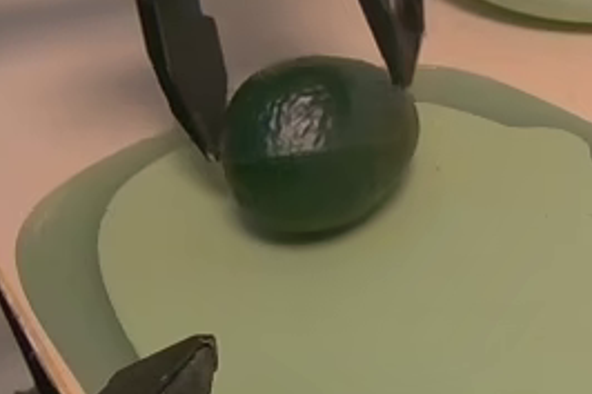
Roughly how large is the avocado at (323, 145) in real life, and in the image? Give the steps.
Real size ≈ 6.5 cm
Edge pixels: (221, 145), (415, 145)
Size in pixels = 415 − 221 = 194 px
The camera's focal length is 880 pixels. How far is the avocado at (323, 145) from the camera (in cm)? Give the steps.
Distance from the camera = focal length × real size / size in pixels = 880 × 6.5 / 194 = 29.5 cm
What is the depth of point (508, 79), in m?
0.40
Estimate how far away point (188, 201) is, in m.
0.33
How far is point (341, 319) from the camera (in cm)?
27.9
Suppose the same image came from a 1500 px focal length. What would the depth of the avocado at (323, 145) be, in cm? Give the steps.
Distance from the camera = focal length × real size / size in pixels = 1500 × 6.5 / 194 = 50.3 cm
